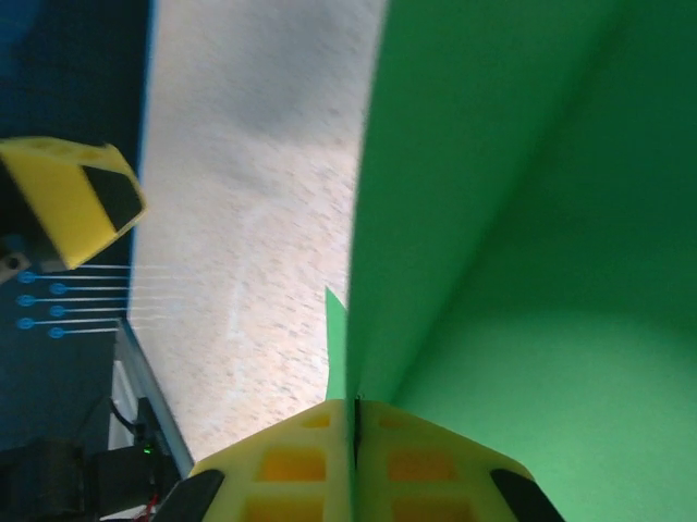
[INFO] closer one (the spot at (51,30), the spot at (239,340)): The spot at (239,340)
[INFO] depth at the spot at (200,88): 15.6 in
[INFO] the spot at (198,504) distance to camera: 2.2 in
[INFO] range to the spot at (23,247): 7.7 in
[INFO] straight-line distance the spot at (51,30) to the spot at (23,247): 20.6 in
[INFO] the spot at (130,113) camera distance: 24.7 in
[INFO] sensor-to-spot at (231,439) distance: 12.8 in
